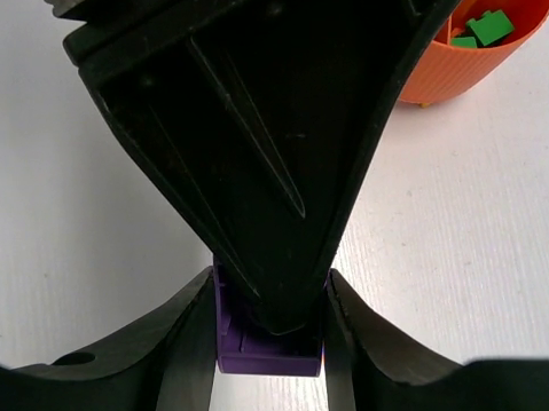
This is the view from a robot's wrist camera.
What's the distance between the gripper's fingertips and the purple lego, in centimeters? 2.4 cm
